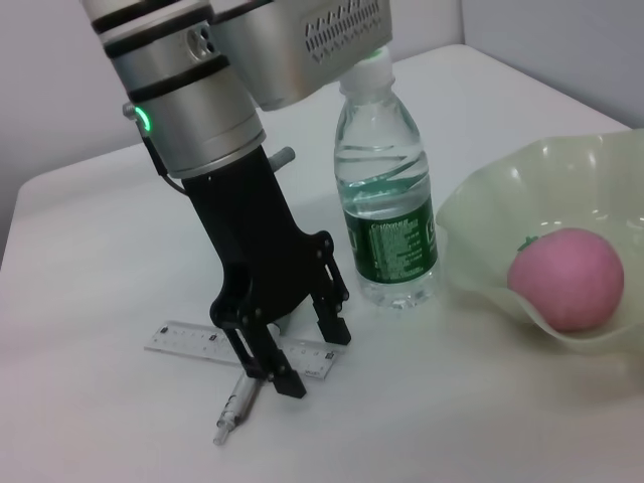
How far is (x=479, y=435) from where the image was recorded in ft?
1.115

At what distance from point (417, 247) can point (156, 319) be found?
21.7 cm

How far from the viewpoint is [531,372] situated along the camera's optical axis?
366 mm

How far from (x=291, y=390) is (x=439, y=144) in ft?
1.129

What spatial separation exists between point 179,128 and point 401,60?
1.973ft

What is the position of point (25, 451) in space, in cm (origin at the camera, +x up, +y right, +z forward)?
(-13.4, -19.5, 39.6)

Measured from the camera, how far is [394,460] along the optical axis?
1.108 ft

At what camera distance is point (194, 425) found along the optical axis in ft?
1.265

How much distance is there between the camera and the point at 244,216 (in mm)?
302

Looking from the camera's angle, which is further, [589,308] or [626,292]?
[626,292]

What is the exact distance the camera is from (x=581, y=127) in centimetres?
58.6

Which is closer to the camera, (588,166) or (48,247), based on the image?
(588,166)

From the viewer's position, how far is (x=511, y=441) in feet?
1.092

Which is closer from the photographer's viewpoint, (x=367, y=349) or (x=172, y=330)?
(x=367, y=349)

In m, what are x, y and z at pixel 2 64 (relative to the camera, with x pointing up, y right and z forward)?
(0.202, -0.369, 0.696)

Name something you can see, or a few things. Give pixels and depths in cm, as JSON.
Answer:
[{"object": "pen", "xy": [233, 413], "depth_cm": 37.5}, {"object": "bottle", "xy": [387, 211], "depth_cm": 38.1}]

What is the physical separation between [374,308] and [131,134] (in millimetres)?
487

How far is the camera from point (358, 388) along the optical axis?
38.3 cm
